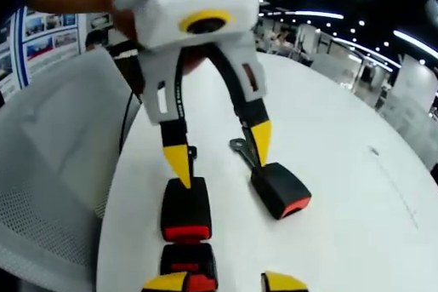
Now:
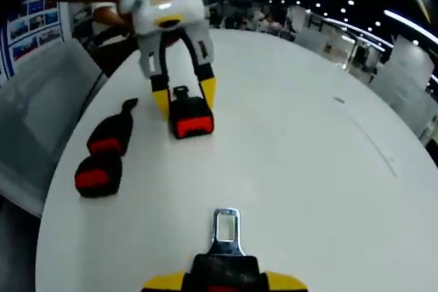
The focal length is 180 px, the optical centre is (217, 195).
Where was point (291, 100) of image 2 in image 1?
[341, 157]
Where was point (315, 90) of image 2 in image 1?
[354, 139]
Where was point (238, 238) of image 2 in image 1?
out of view
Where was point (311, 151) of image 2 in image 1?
[366, 223]
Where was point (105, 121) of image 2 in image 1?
[172, 186]
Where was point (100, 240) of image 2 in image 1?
out of view
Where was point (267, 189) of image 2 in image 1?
[342, 270]
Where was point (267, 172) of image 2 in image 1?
[341, 252]
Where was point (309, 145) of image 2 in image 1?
[364, 215]
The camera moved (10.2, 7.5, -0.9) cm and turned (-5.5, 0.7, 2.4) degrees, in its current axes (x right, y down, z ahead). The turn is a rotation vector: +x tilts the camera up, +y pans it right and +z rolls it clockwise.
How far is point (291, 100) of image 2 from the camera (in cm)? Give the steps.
In image 1: (341, 157)
Lens distortion: too large to triangulate
Depth ~ 30.8 cm
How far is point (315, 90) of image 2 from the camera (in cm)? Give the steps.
In image 1: (354, 139)
Lens distortion: too large to triangulate
Depth ~ 36.6 cm
